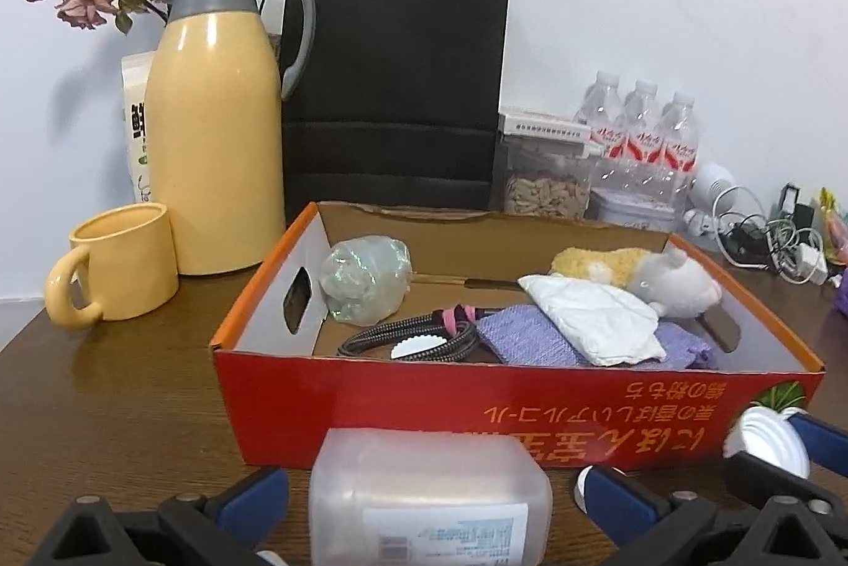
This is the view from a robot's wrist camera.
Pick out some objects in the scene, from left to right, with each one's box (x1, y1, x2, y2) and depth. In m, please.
1. yellow mug: [44, 203, 178, 329], 0.304 m
2. red cardboard box: [211, 203, 824, 469], 0.185 m
3. purple cloth: [476, 304, 591, 368], 0.264 m
4. translucent plastic container: [504, 138, 595, 219], 0.503 m
5. white folded cloth: [518, 274, 665, 366], 0.263 m
6. plush toy: [550, 248, 649, 288], 0.338 m
7. clear plastic water bottle: [575, 71, 627, 158], 0.545 m
8. translucent plastic container: [586, 188, 677, 233], 0.517 m
9. clear plastic water bottle: [624, 80, 663, 166], 0.549 m
10. plush toy: [626, 246, 722, 318], 0.288 m
11. purple cloth: [629, 321, 714, 371], 0.272 m
12. clear plastic water bottle: [660, 91, 700, 175], 0.550 m
13. white bottle cap: [723, 407, 810, 478], 0.157 m

